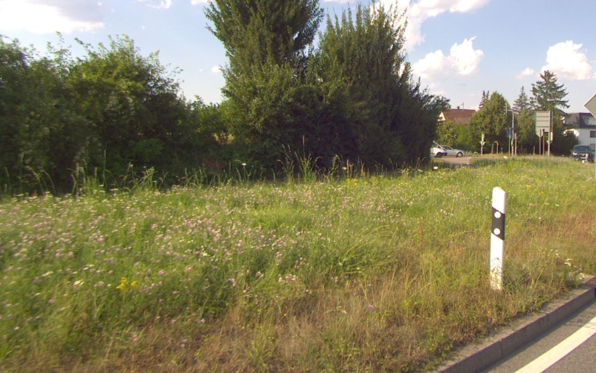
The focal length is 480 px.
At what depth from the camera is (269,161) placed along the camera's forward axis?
16723mm

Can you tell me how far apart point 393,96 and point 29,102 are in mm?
17275

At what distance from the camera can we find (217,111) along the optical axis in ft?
52.4

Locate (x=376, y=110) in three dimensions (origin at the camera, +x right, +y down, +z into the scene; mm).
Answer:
(3477, -3197, 20639)

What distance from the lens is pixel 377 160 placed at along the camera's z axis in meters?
22.2

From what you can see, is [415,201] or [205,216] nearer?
[205,216]

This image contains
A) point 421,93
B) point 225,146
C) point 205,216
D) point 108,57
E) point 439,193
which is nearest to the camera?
point 205,216

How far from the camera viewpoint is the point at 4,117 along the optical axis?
448 inches

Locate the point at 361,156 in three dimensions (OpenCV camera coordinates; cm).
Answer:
(283, -127, 2082)

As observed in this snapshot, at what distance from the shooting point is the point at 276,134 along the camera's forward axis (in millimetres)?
16388

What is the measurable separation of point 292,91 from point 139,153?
205 inches

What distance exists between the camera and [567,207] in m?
8.49

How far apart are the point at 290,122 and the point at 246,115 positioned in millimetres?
1534

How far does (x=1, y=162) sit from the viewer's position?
11.0 metres

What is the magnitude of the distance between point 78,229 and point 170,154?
10081mm

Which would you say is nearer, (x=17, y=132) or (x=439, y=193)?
(x=439, y=193)

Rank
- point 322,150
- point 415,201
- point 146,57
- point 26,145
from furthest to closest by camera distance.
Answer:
point 322,150
point 146,57
point 26,145
point 415,201

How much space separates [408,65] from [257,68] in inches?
552

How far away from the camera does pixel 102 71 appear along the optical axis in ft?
46.2

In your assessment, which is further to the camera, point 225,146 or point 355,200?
point 225,146

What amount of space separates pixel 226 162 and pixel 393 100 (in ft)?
38.2

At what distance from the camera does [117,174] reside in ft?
42.8

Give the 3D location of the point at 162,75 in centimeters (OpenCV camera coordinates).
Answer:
(-424, -341, 1548)
